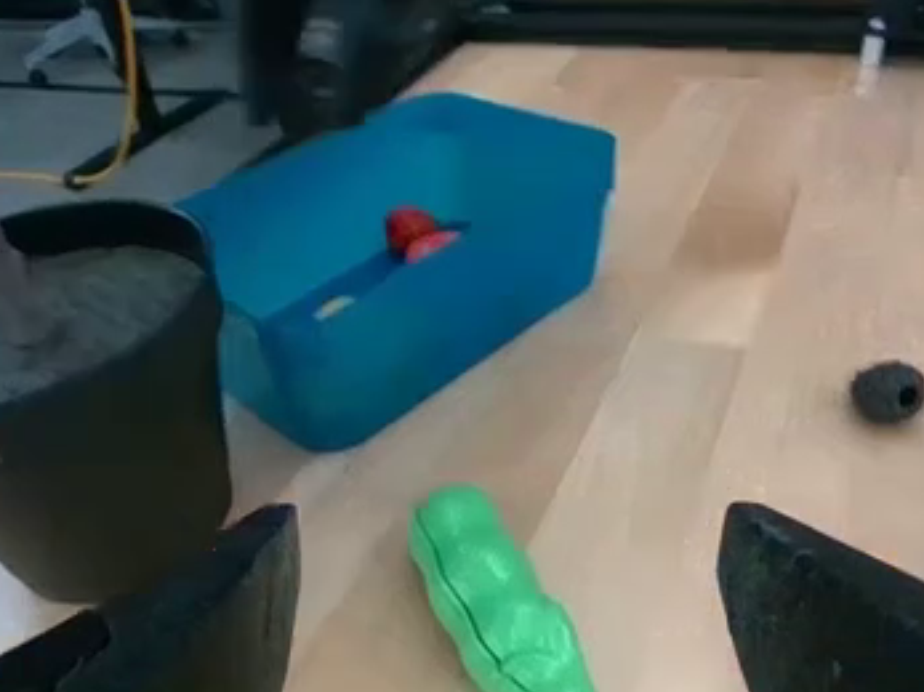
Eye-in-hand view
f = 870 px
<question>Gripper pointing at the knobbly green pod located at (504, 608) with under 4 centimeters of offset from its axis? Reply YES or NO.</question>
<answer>NO.</answer>
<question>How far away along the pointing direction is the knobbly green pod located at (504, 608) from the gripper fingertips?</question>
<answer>About 10.3 centimeters.</answer>
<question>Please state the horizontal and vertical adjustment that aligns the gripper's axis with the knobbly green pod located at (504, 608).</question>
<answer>Right 0.8 centimeters and down 7.7 centimeters.</answer>
